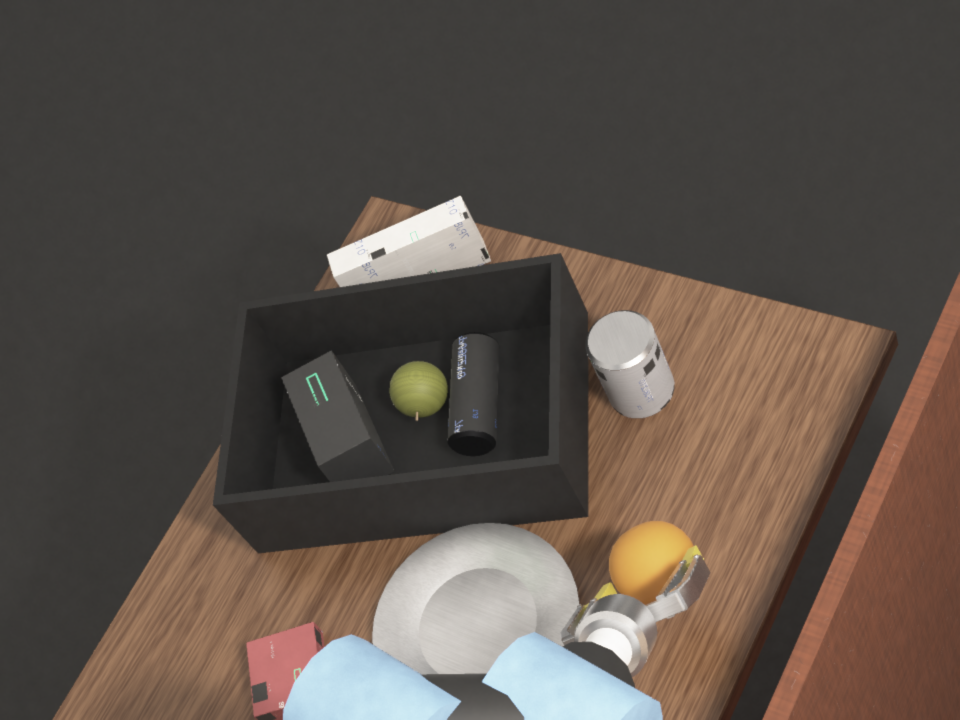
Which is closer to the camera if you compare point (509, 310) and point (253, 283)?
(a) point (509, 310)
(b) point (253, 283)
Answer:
(a)
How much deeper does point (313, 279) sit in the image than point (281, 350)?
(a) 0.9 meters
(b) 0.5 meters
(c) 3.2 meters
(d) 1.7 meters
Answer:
(a)
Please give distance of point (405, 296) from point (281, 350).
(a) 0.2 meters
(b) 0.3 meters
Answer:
(a)
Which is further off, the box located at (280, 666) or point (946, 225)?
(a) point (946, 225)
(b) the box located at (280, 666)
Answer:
(a)
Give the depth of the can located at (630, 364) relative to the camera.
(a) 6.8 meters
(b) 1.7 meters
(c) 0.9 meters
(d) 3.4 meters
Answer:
(b)
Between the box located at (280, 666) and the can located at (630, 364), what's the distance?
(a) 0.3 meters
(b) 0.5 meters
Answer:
(b)
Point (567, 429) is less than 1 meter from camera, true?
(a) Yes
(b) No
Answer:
(b)
